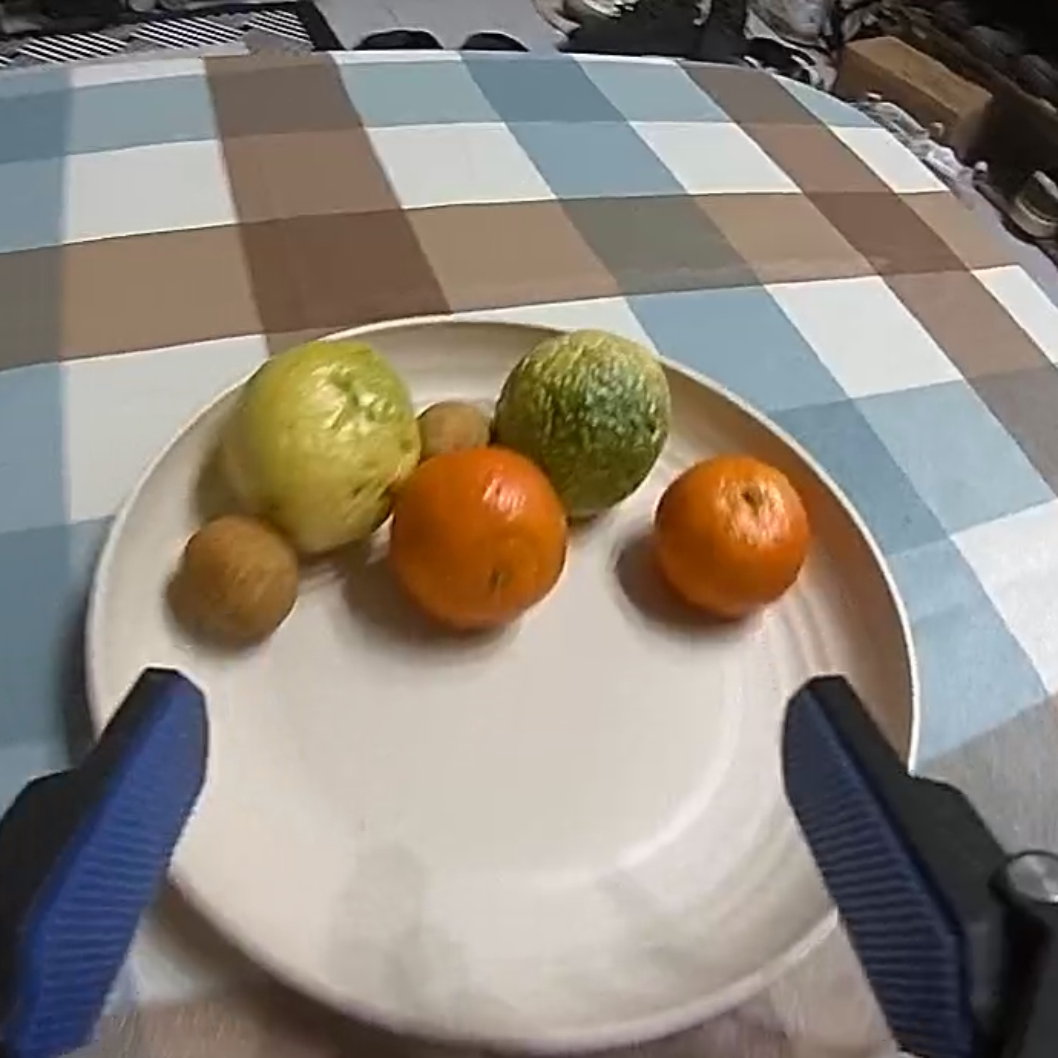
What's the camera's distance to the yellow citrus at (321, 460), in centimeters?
21.0 centimeters
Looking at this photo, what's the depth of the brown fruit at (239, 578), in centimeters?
20.4 centimeters
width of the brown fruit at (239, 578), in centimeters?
2.9 centimeters
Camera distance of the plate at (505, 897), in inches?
7.3 inches
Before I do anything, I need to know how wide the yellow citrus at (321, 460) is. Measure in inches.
1.7 inches
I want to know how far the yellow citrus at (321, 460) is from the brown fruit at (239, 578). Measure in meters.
0.032 meters
